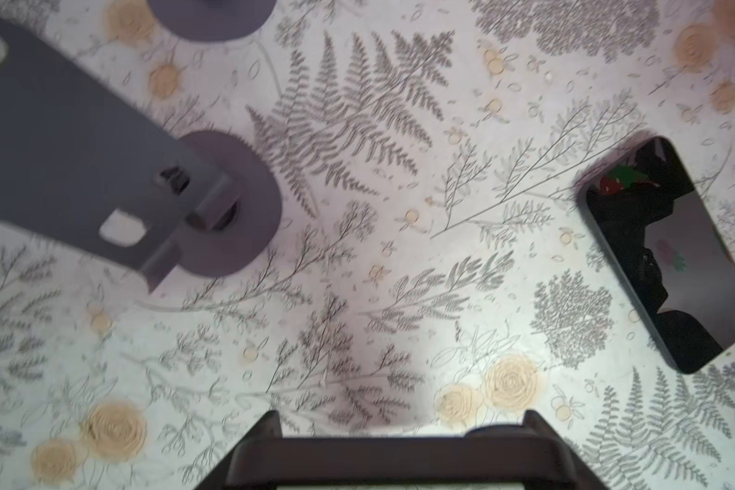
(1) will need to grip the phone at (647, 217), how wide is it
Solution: approximately 7.4 centimetres
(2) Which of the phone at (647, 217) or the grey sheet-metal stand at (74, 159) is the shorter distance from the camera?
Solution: the grey sheet-metal stand
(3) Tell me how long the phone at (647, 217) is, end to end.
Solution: approximately 14.6 centimetres
